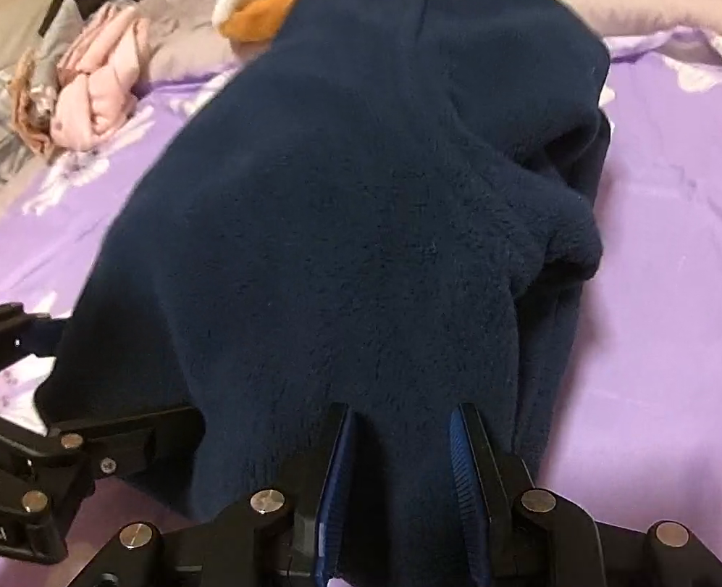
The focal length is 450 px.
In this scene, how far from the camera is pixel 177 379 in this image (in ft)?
0.451

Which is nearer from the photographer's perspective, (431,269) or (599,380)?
(431,269)

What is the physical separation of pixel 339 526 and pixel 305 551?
1.6 cm

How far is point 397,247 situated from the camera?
0.122 metres

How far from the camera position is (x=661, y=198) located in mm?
194

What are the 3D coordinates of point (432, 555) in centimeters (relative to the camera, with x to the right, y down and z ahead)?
(1.6, 6.5, 9.5)

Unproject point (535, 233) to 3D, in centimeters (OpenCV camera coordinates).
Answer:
(5.0, -1.7, 12.0)

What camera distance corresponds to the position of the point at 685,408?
125 mm

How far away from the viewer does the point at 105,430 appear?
0.353 feet

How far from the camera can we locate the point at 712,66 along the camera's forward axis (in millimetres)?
281

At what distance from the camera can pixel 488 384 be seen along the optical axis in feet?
0.354

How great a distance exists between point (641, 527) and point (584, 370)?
0.063 m

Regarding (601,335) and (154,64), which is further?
(154,64)

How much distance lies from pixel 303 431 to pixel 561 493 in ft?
0.281

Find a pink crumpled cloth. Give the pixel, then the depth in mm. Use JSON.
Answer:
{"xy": [97, 97], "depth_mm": 581}

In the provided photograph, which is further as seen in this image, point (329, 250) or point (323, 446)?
point (329, 250)

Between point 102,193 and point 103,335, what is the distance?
1.220ft

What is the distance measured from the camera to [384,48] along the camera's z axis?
0.498 ft
